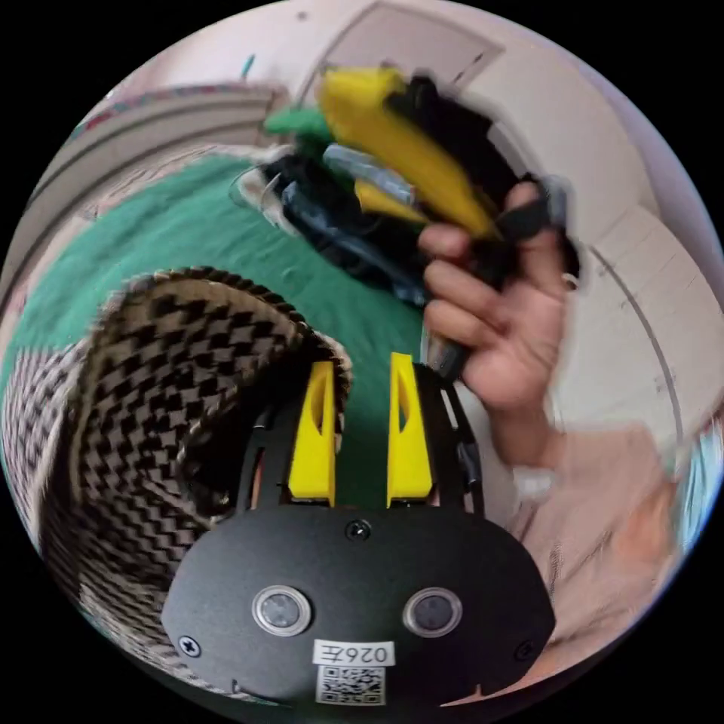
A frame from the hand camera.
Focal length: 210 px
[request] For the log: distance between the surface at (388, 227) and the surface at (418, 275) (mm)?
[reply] 119 mm
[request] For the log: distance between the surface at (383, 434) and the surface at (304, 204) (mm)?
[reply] 460 mm
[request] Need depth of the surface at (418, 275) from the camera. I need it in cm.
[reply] 40.6 cm
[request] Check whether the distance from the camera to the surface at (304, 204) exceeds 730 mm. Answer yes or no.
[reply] no
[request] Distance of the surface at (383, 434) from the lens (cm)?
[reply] 30.4 cm
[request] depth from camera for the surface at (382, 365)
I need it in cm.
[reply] 36.6 cm
